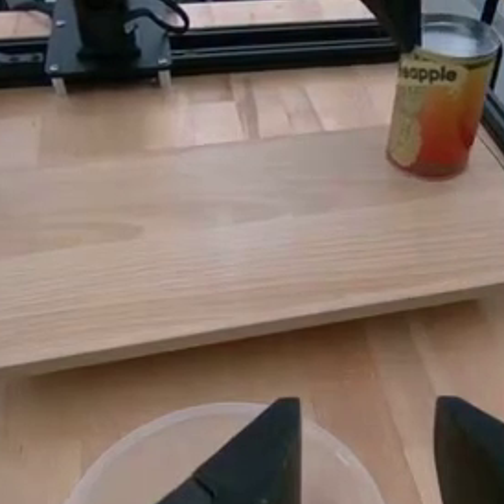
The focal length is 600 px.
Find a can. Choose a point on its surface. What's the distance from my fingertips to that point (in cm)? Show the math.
Where the fingertips would meet: at (380, 429), depth ≈ 10.9 cm
Can: at (446, 68), depth ≈ 40.1 cm
Ahead = object depth - fingertip depth = 40.1 - 10.9 = 29.2 cm
Right of the fingertips ≈ 7.2 cm
Down from the fingertips ≈ -19.1 cm
Straight-line distance = sqrt(ahead^2 + right^2 + down^2) = sqrt(29.2^2 + 7.2^2 + (-19.1)^2) = 35.6 cm
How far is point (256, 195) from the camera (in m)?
0.45
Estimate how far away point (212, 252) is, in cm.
40.3
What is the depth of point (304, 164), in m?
0.47
